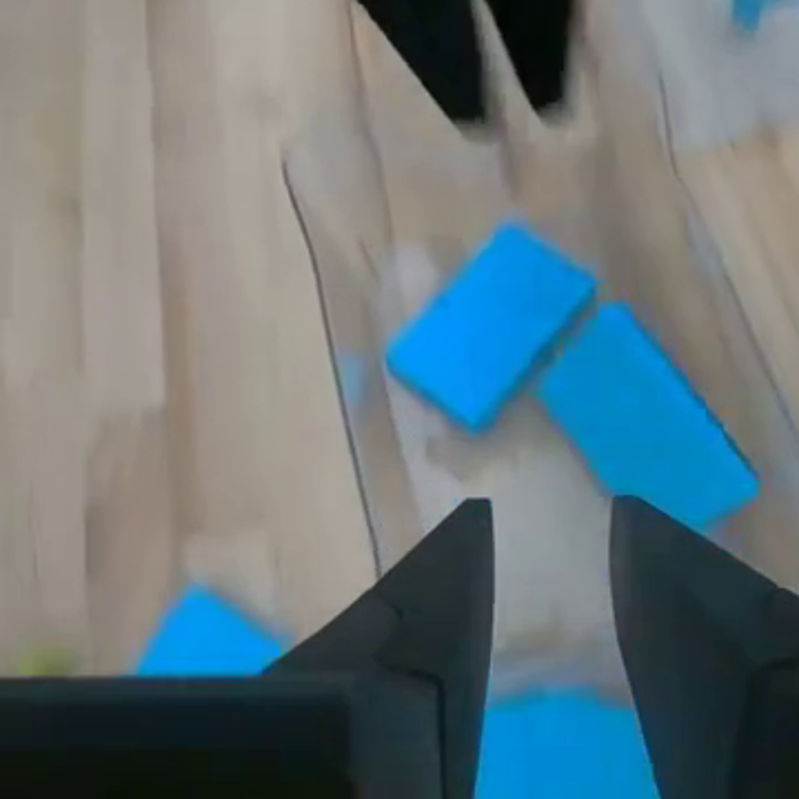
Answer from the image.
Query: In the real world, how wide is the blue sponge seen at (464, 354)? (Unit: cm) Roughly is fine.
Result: 6 cm
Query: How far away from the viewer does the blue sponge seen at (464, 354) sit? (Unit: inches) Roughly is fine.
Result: 14 in
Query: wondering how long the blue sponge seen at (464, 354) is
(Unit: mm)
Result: 103 mm
